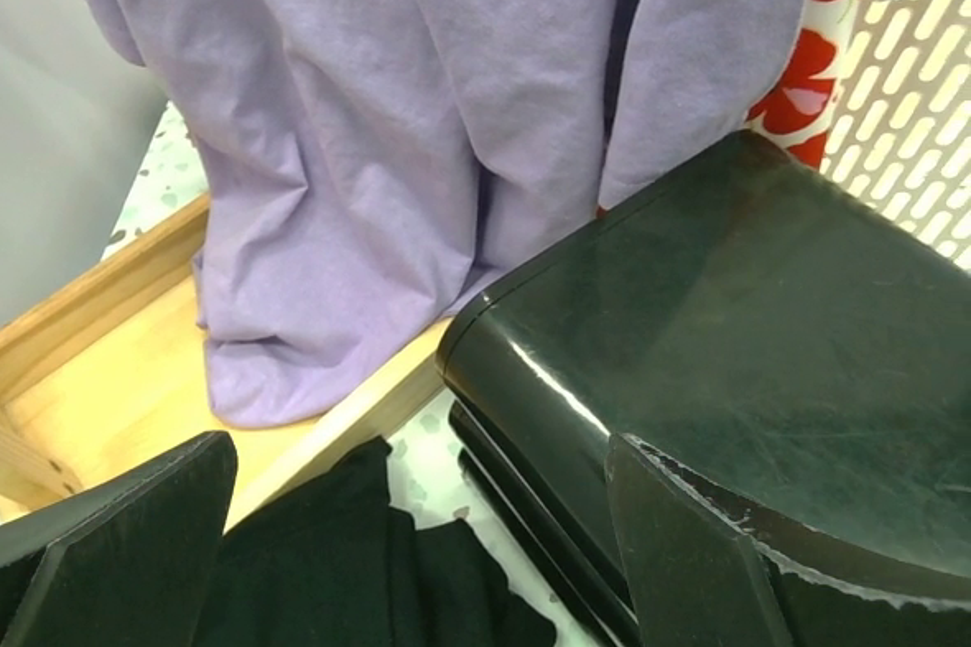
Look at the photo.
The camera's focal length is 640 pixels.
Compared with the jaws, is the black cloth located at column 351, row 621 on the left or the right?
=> Left.
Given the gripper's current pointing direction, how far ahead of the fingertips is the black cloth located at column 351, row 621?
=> 2.3cm.
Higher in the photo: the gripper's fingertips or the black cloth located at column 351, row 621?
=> The gripper's fingertips.
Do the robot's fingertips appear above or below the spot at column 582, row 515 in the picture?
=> Above.
